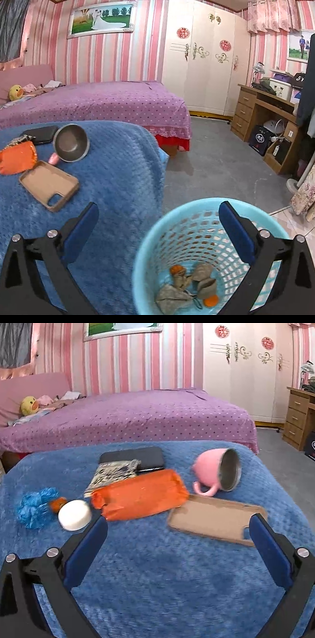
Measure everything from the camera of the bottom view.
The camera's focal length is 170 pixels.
the orange wrapper located at (141, 497)_width (inches) = 2.5
